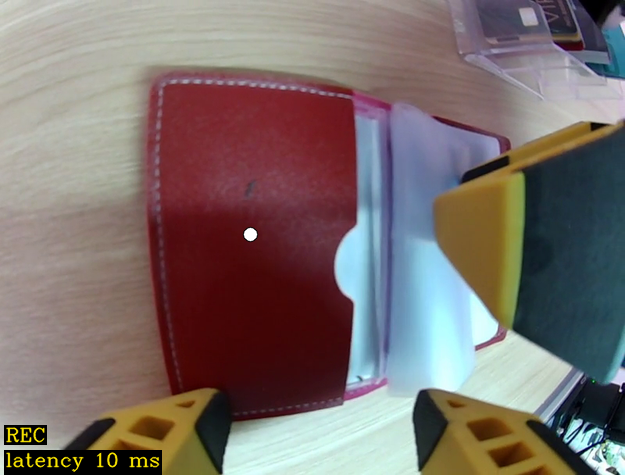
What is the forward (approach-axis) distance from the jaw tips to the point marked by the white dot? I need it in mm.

17

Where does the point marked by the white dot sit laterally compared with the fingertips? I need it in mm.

left: 19

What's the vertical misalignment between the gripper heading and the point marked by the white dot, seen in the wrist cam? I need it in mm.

up: 48

